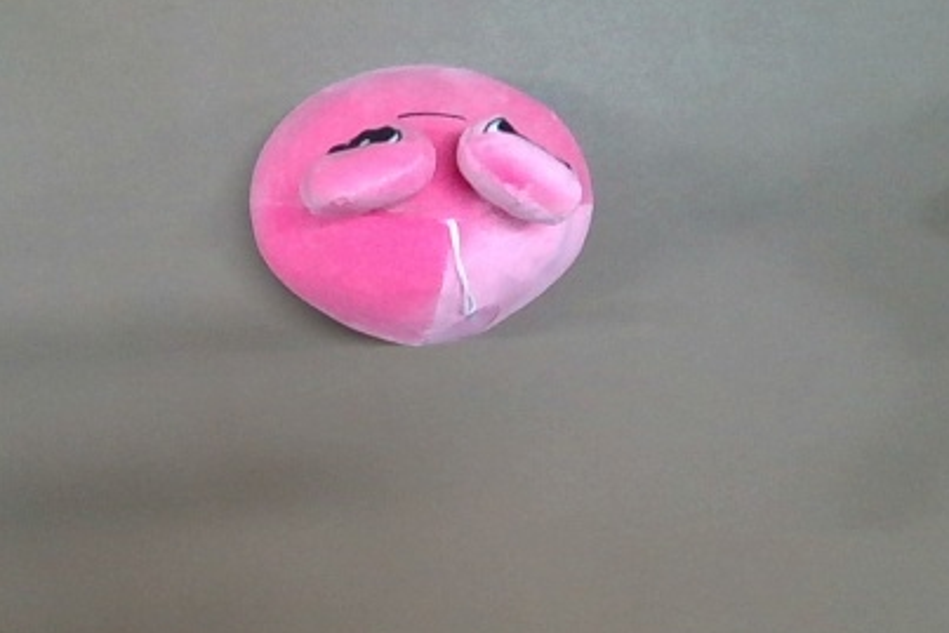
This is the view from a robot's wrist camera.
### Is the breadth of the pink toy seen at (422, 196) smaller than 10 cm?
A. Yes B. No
B

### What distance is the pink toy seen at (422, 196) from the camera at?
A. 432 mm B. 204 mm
A

